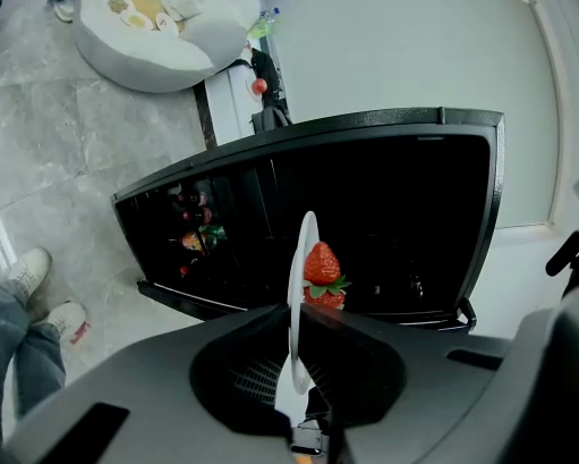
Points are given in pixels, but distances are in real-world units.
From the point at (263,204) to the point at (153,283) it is 54.5 cm.
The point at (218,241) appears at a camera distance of 55.6 cm.
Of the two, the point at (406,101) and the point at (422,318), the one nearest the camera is the point at (422,318).
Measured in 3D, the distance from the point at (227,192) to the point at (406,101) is 98.9 cm.
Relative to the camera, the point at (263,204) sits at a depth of 56.5 cm.
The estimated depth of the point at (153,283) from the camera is 57.2 cm.
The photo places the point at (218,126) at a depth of 81.8 cm.
